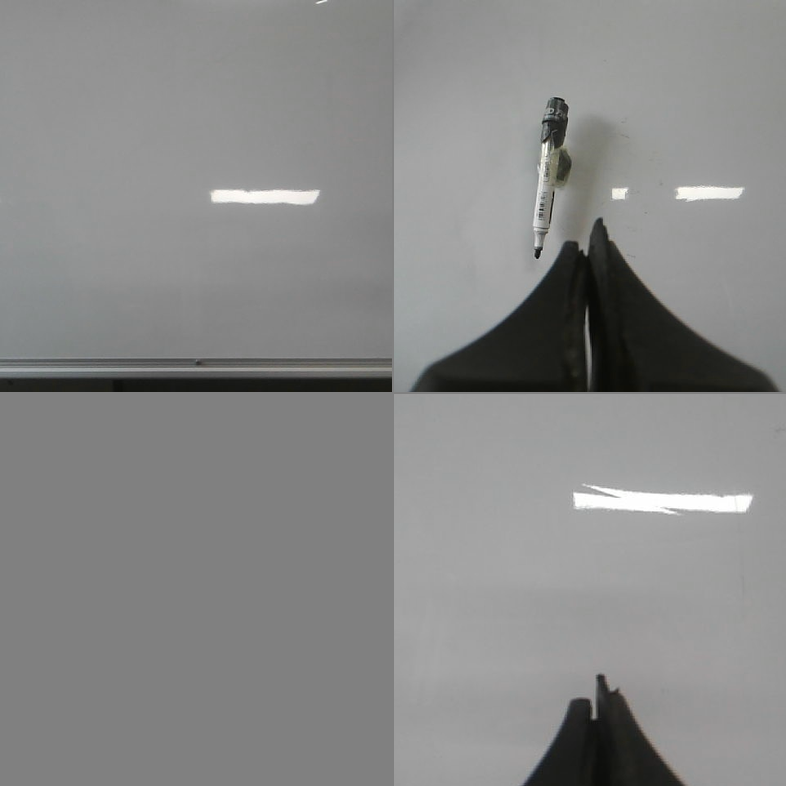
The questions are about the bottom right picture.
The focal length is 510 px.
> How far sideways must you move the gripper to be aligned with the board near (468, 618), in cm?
Left by 9 centimeters.
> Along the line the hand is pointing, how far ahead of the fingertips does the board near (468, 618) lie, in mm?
221 millimeters.
